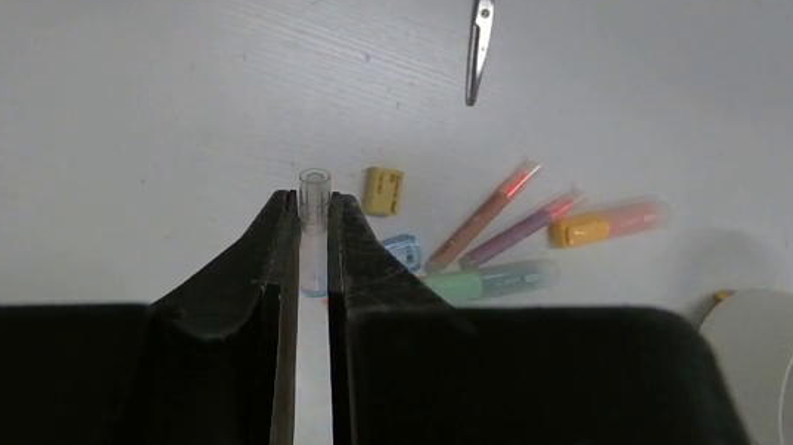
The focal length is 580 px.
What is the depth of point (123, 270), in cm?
35.8
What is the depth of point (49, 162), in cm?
34.5
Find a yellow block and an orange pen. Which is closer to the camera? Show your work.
Yellow block: at (385, 183), depth ≈ 40.4 cm
Orange pen: at (512, 184), depth ≈ 44.7 cm
Comparison: 40.4 < 44.7
Answer: yellow block
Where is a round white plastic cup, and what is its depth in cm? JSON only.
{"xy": [755, 330], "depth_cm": 45.2}
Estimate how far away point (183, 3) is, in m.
0.371
